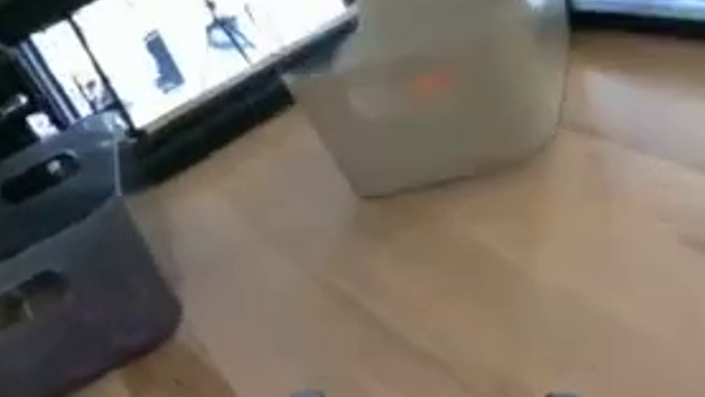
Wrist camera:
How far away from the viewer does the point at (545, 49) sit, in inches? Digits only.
17.9
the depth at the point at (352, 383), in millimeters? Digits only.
343
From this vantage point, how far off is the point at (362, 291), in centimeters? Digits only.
40.1
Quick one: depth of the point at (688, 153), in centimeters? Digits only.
38.9
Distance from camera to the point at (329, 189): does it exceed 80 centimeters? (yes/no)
no
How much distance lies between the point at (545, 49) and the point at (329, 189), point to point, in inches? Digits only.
6.0
